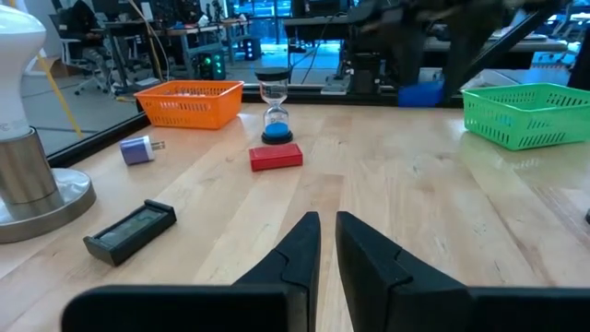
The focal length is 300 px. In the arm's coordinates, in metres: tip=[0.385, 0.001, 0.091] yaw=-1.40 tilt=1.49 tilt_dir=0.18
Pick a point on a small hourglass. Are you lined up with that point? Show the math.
Small hourglass: pixel (273, 77)
Spot straight below the gripper: below the image
Error right in the image ~ -0.043 m
Error up in the image ~ 0.301 m
Image right, in the arm's axes = (cos(yaw), sin(yaw)) = (cos(-1.40), sin(-1.40)) = (0.170, -0.985)
Image up, in the arm's axes = (-sin(yaw), cos(yaw)) = (0.985, 0.170)
Move = error right * image right + error up * image up = -0.043 * (0.170, -0.985) + 0.301 * (0.985, 0.170) = (0.289, 0.094) m
Goal = tip + move = (0.385, 0.001) + (0.289, 0.094) = (0.674, 0.095) m
Length of the move = sqrt(0.289**2 + 0.094**2) = 0.304 m
Lined up (within 0.02 m)? 0.304 >= 0.02, so no
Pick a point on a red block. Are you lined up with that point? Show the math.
Red block: pixel (277, 156)
Spot straight below the gripper: below the image
Error right in the image ~ -0.036 m
Error up in the image ~ 0.233 m
Image right, in the arm's axes = (cos(yaw), sin(yaw)) = (cos(-1.40), sin(-1.40)) = (0.170, -0.985)
Image up, in the arm's axes = (-sin(yaw), cos(yaw)) = (0.985, 0.170)
Move = error right * image right + error up * image up = -0.036 * (0.170, -0.985) + 0.233 * (0.985, 0.170) = (0.223, 0.075) m
Goal = tip + move = (0.385, 0.001) + (0.223, 0.075) = (0.608, 0.076) m
Length of the move = sqrt(0.223**2 + 0.075**2) = 0.235 m
Lined up (within 0.02 m)? 0.235 >= 0.02, so no
